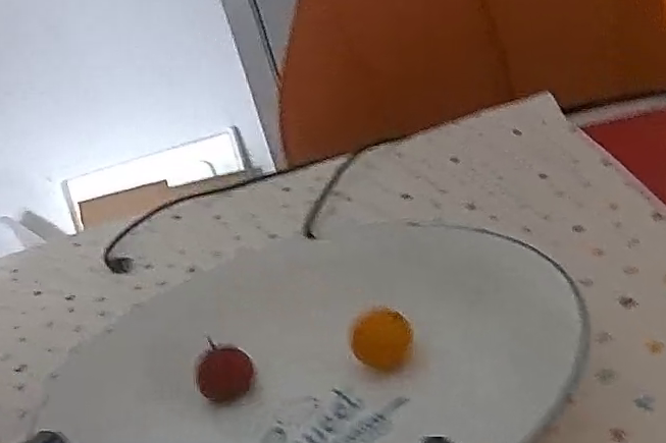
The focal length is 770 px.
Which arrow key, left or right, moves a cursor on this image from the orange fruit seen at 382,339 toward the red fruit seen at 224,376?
Left.

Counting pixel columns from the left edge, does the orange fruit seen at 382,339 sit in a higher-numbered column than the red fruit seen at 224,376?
Yes.

